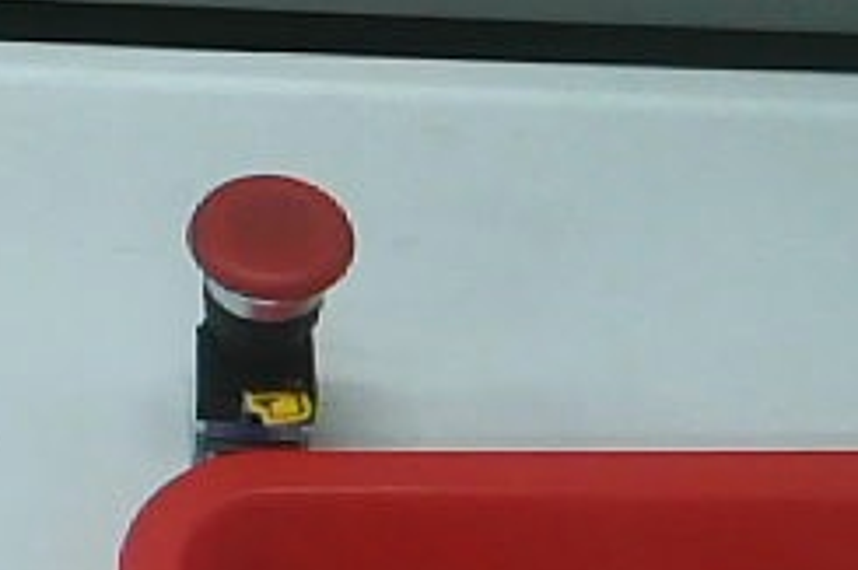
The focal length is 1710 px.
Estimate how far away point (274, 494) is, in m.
0.405
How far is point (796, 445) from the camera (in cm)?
47.0
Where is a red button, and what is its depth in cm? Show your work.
Pixel: (271, 239)
Opposite edges: (190, 239), (351, 239)
Size in pixels = 351 − 190 = 161 px
True size ≈ 3.7 cm
Depth = focal length × true size ÷ size in pixels = 1710 × 3.7 ÷ 161 = 39.3 cm
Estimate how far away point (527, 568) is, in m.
0.422
